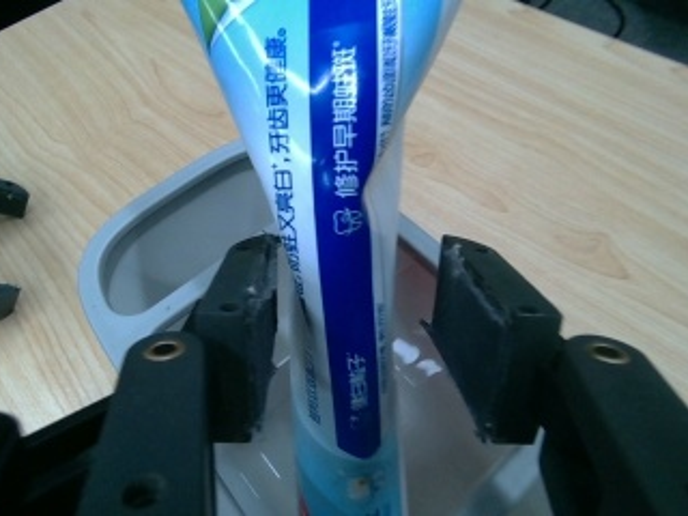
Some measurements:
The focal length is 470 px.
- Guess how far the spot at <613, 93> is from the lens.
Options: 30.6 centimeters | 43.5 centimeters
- 30.6 centimeters
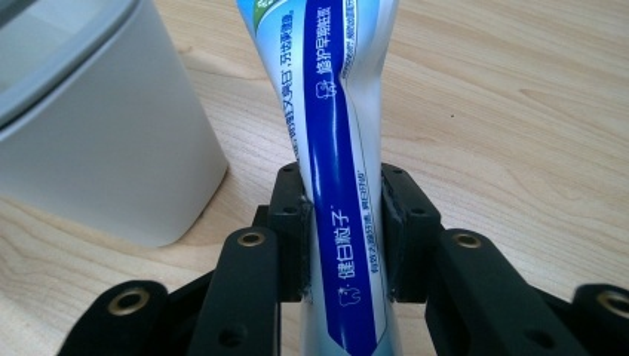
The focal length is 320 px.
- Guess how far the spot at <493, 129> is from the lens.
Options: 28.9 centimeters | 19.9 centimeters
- 19.9 centimeters
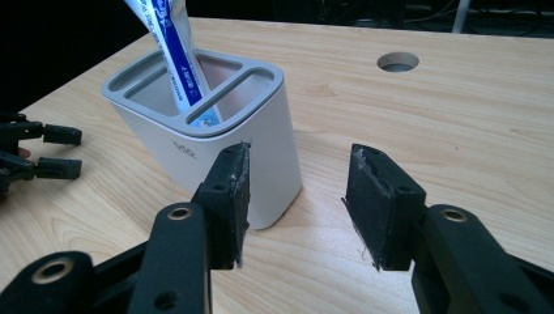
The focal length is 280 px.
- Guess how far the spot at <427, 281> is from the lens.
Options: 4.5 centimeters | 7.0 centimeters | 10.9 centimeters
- 7.0 centimeters
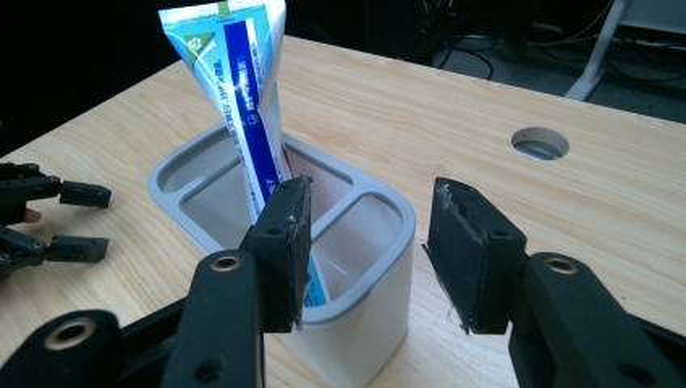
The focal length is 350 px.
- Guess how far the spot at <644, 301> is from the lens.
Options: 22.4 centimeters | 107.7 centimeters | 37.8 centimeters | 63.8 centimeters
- 22.4 centimeters
